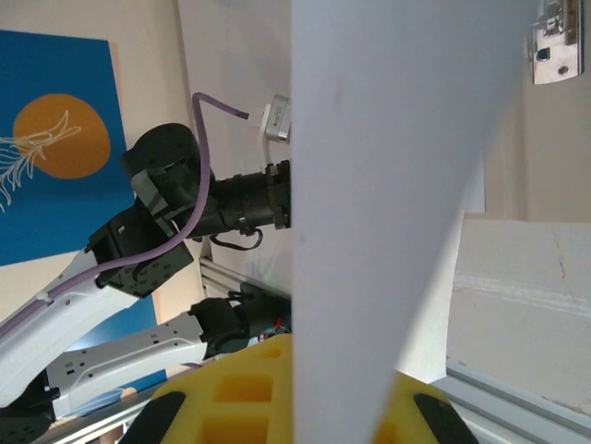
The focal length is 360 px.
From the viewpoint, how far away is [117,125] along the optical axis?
2.493 ft

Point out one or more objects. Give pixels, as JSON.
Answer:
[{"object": "white sheet", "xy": [388, 139]}]

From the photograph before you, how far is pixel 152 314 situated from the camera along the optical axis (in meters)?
0.84

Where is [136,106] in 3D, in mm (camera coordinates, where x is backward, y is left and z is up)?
(-780, 341, 249)

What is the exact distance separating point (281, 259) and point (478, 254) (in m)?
0.33

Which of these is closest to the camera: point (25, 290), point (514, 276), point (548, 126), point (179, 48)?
point (548, 126)

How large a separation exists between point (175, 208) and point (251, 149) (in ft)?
0.99

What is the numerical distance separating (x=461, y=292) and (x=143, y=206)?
326 millimetres

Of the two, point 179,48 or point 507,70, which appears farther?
point 179,48

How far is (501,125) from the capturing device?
29.6 centimetres

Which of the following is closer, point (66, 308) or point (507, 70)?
point (507, 70)

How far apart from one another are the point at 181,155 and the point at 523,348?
0.34 m

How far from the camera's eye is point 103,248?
0.36 meters

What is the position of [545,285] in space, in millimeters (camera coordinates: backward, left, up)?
(-292, -205, -51)

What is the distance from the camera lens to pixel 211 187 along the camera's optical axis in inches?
14.06

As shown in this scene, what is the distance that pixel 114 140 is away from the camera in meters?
0.76

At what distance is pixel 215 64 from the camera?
2.171 feet

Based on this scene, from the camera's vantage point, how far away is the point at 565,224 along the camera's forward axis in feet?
0.90
